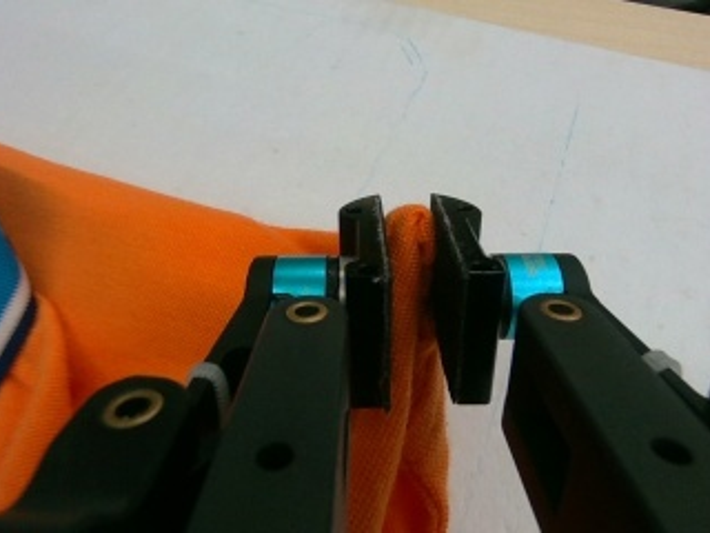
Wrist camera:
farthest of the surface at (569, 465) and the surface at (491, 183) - The surface at (491, 183).
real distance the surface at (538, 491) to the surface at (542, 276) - 36 mm.
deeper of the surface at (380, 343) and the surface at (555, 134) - The surface at (555, 134).
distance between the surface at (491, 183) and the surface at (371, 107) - 67 mm.
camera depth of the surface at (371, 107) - 220 mm.
